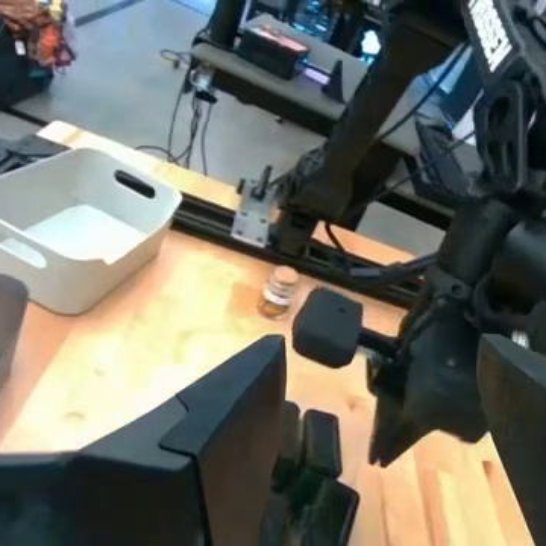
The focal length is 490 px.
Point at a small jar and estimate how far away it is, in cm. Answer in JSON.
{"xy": [285, 279], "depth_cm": 59.3}
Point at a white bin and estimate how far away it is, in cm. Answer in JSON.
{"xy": [69, 217], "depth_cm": 59.4}
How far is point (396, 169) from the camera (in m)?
1.021
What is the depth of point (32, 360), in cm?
43.5
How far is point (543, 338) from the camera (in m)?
0.235
